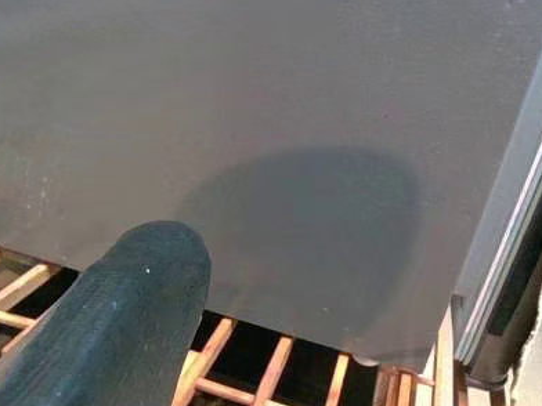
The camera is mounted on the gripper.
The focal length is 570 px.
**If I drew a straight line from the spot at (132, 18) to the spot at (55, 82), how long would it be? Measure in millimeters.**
77 millimeters

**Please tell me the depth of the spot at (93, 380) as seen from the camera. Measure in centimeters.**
6.4 centimeters

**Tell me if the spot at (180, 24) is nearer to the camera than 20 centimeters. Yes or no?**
no

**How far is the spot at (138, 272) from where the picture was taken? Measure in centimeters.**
8.1 centimeters

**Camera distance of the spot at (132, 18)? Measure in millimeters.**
354 millimeters

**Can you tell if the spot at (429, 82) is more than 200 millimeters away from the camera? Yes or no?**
yes

